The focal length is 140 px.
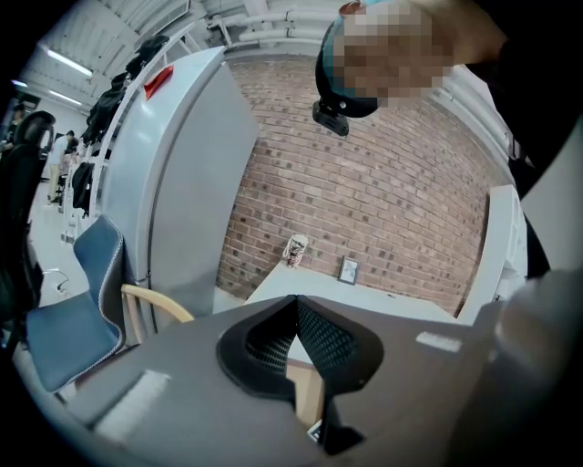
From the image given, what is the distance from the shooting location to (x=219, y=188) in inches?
23.39

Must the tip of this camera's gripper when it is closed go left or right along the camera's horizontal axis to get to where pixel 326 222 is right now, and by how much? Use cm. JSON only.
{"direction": "right", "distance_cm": 18.9}

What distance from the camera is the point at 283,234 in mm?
814

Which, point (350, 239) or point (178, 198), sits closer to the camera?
point (178, 198)

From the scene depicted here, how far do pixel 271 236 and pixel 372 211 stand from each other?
624mm

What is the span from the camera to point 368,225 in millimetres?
756

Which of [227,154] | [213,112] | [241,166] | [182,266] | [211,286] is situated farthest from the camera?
[211,286]

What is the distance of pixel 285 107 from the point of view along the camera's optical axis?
76.1 cm

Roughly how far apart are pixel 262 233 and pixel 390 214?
0.789 meters

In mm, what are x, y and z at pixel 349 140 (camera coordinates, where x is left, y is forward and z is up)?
(-353, 735, 557)

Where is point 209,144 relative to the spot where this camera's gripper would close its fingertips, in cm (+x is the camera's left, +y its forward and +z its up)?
(32.2, 32.0, 37.7)

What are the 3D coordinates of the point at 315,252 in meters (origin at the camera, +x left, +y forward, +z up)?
(-0.136, 0.799, -0.133)

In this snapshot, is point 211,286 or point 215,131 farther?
point 211,286

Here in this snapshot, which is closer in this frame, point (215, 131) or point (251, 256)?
point (215, 131)

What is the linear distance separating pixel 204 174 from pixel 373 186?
876 millimetres

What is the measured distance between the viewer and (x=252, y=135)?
680mm

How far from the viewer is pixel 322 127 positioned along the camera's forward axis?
0.747 m

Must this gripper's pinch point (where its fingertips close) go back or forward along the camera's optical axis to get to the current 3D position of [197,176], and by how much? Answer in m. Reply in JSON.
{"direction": "forward", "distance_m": 0.326}

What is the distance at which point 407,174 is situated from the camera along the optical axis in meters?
0.703

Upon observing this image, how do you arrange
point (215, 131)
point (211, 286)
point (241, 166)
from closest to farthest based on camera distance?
1. point (215, 131)
2. point (241, 166)
3. point (211, 286)

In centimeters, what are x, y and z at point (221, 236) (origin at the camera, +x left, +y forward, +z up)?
(40.7, 74.5, -4.1)

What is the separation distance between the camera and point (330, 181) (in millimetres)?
766

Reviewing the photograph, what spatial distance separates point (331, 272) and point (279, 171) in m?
0.682

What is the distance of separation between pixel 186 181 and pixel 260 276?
670 millimetres

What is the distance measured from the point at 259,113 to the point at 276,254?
971 mm

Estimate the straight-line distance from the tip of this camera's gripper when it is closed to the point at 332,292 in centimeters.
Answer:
54.6

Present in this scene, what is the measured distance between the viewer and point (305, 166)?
0.776 metres
